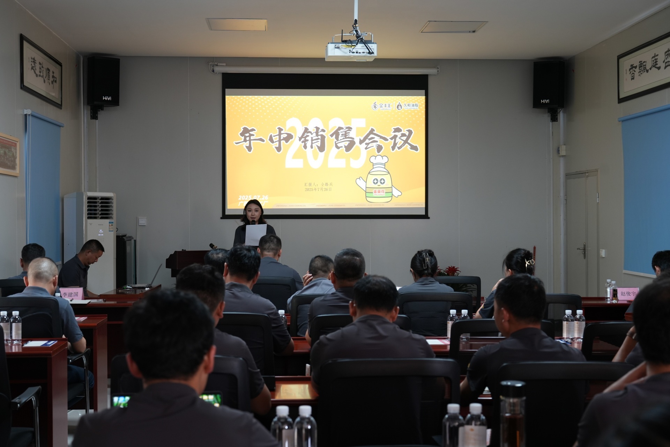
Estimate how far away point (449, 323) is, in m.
5.210
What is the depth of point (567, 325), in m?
5.210
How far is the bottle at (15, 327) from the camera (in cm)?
512.6
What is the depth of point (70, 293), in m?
7.749
